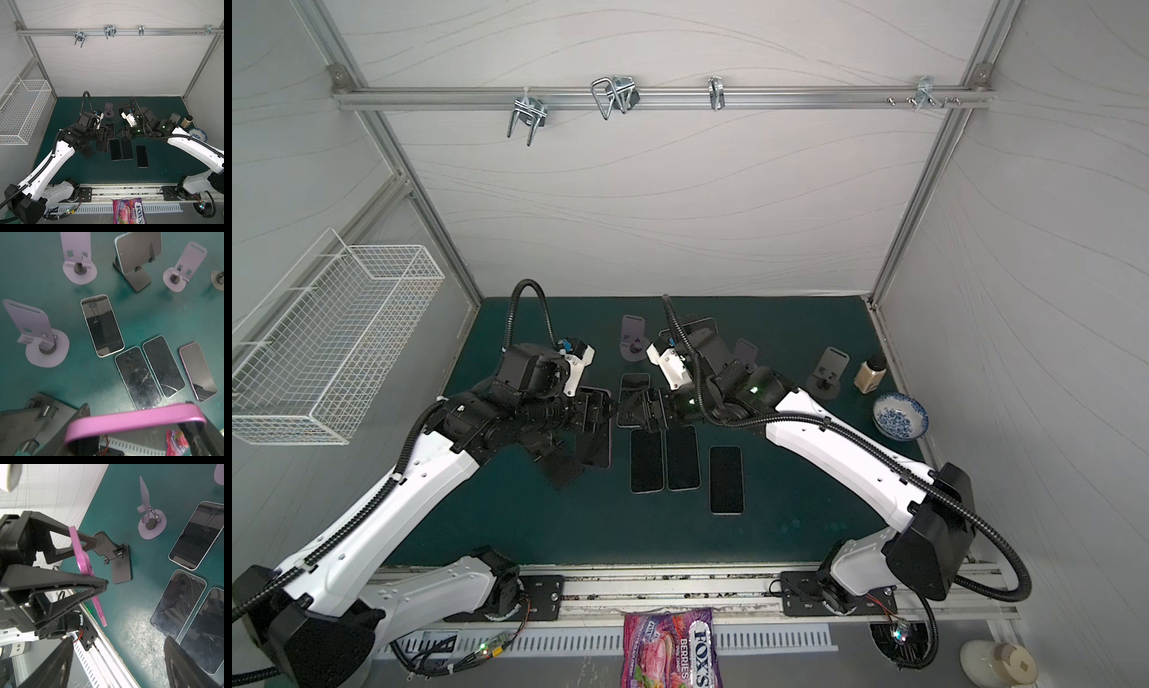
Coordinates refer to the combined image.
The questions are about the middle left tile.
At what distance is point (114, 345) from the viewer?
323 millimetres

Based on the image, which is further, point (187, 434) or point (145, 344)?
point (145, 344)

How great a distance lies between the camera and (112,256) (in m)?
0.382

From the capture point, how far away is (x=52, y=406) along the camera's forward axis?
0.254 meters

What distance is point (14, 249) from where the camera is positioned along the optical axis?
361 millimetres

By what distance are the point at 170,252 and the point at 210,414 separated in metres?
0.503

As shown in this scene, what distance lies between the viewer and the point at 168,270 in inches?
15.38

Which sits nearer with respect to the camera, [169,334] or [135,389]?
[135,389]

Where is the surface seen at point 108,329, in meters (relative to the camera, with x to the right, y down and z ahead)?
(-0.008, -0.036, 0.329)

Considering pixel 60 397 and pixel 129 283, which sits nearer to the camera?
pixel 60 397

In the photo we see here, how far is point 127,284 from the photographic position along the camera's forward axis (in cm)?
36.7

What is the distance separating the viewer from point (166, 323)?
13.84 inches

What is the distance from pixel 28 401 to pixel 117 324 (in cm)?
23.5

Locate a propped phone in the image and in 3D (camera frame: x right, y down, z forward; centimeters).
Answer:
(138, 251), at (6.4, -20.8, 28.7)

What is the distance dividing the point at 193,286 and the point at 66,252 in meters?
0.394

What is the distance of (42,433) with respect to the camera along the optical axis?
0.276 metres

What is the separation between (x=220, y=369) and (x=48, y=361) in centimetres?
47.1

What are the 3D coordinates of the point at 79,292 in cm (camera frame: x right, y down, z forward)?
(-8.2, -12.8, 35.0)

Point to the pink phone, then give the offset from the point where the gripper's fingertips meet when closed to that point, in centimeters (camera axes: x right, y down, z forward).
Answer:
[132, 423], offset (-0.7, -1.5, -3.7)
